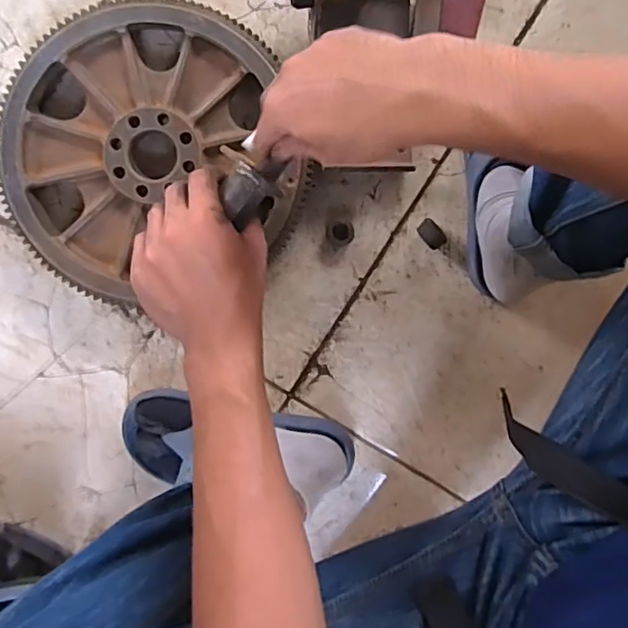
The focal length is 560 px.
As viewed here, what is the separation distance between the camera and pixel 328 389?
0.677 meters

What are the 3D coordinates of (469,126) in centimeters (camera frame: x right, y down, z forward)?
(7.0, -8.4, 23.6)

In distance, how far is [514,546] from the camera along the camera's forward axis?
1.278ft

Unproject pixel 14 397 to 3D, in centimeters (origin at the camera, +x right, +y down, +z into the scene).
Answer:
(-33.3, 8.5, 69.1)

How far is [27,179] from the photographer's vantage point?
1.947ft

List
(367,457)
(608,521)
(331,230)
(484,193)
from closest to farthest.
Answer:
(608,521)
(484,193)
(331,230)
(367,457)

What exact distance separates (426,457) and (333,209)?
0.312m

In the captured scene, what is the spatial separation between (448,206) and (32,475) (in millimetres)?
569

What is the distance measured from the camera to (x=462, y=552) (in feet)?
1.333

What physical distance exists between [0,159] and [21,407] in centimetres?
28.1

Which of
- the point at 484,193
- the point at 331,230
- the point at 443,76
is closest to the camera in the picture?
the point at 443,76

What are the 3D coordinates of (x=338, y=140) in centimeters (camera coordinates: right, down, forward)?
(1.4, -9.4, 29.0)

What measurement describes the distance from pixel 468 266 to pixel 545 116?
16.33 inches

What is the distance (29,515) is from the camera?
72.0 cm

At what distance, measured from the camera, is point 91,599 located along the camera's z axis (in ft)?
1.268

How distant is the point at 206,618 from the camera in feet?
1.030

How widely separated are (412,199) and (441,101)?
39.1cm

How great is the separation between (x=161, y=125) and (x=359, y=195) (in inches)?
8.79

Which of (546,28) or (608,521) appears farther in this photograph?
(546,28)

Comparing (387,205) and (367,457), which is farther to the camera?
(367,457)

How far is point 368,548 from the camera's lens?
0.444 meters

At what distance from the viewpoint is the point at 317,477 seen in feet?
1.923

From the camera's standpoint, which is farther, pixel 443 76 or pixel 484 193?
pixel 484 193
